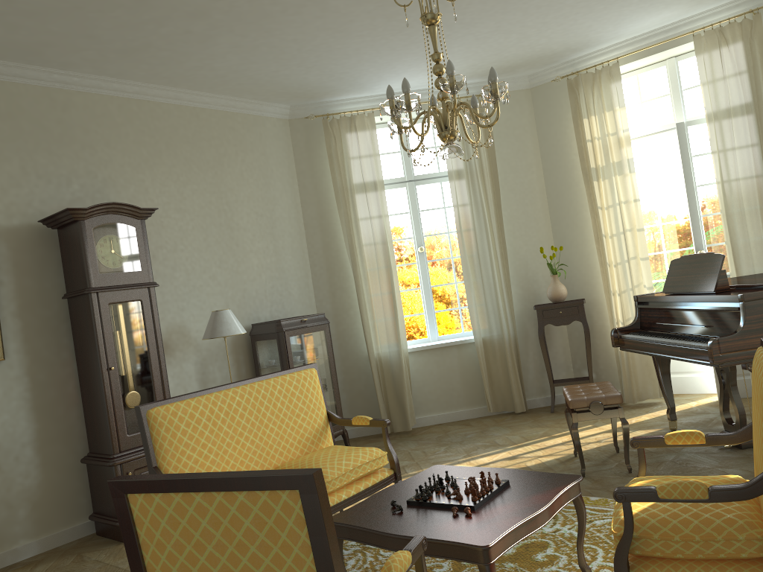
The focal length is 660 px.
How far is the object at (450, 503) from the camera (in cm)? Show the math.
Edge pixels: (406, 502), (509, 485)
Real size ≈ 49.7 cm
Size in the image = √((509 − 406)² + (502 − 485)²) = 104 px
Depth = focal length × real size ÷ size in the image = 660 × 49.7 ÷ 104 = 315.4 cm
